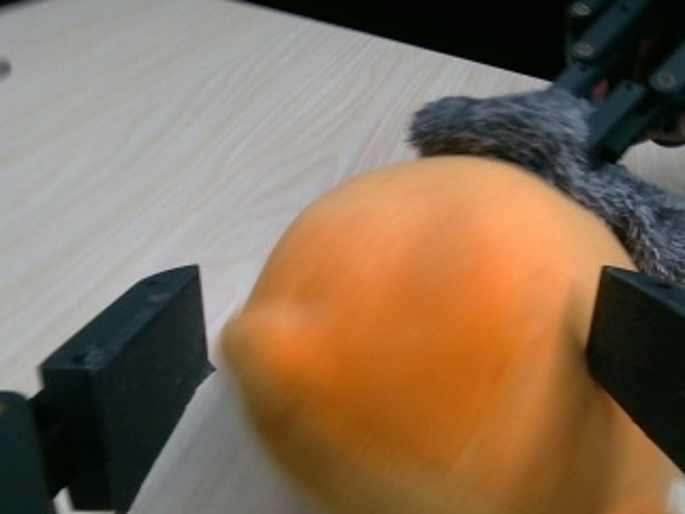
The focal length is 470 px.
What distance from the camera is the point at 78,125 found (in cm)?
31.1

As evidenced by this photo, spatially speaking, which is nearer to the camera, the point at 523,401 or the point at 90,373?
the point at 90,373

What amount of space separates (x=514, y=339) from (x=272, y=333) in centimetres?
5.0

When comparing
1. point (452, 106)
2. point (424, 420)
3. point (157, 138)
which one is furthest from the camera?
point (157, 138)

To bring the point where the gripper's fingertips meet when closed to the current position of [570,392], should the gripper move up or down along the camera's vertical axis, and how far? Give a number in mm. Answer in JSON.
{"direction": "down", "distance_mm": 20}

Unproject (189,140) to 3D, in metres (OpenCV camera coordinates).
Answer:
(-0.100, -0.077, 0.308)

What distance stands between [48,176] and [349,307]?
0.823 ft

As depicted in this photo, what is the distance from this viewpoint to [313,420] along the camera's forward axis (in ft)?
0.31

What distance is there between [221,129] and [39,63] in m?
0.17

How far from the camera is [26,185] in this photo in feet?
0.87

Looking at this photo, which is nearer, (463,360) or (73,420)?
(73,420)

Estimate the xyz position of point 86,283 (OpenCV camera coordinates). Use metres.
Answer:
(-0.119, 0.013, 0.219)

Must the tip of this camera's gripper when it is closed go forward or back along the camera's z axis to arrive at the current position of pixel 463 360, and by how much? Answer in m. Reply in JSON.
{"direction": "back", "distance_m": 0.022}

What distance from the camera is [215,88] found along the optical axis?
0.36m

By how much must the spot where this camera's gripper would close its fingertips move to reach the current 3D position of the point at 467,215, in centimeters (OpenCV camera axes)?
(2.0, -1.8, 0.7)

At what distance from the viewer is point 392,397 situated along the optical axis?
0.09 metres

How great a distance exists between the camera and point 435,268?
97mm

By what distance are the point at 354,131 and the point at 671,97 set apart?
20.8cm

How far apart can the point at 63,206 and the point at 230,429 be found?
164 millimetres

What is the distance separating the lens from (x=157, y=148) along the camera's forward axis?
0.30 m

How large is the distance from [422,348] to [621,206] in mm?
107

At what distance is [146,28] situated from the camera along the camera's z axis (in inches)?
16.91

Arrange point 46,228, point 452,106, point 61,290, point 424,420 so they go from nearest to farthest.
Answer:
point 424,420 → point 452,106 → point 61,290 → point 46,228

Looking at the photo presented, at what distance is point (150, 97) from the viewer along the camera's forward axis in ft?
1.12

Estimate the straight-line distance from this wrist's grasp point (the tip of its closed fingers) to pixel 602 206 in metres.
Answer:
0.09

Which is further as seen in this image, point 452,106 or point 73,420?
point 452,106

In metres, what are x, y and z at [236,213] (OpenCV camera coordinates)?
(-0.059, -0.024, 0.261)
